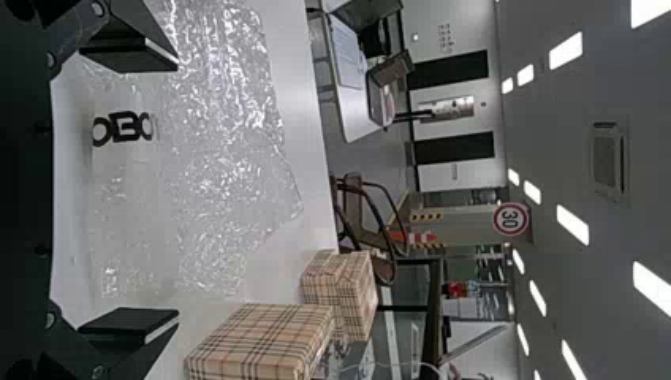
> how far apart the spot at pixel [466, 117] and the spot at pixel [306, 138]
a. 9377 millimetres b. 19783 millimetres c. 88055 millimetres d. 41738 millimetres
a.
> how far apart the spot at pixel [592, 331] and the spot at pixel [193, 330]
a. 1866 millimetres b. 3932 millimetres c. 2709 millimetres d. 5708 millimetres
d.
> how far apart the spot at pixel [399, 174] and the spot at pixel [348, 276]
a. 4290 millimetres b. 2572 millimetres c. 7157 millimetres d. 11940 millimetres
c.
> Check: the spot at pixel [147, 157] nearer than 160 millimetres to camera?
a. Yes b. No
b.
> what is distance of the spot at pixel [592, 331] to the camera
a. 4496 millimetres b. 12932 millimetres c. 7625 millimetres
a.
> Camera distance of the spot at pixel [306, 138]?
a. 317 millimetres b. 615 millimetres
b.
